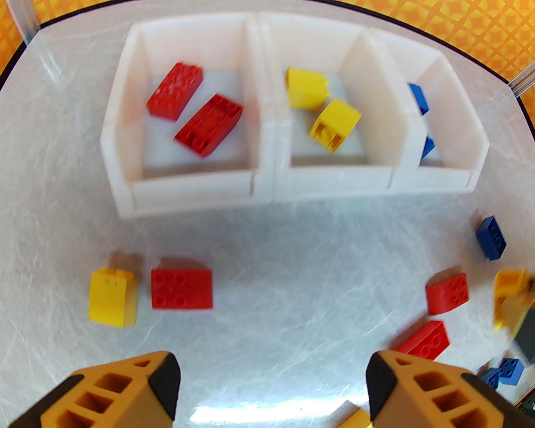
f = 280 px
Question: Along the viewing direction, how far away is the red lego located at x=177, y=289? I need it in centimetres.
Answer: ~19.9 centimetres

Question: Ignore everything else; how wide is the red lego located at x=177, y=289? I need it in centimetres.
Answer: ~3.0 centimetres

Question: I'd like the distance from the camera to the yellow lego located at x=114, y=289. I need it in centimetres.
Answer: ~18.1 centimetres

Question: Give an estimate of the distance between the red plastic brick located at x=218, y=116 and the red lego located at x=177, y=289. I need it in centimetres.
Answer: ~14.9 centimetres

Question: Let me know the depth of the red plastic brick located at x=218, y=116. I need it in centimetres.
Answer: ~23.3 centimetres

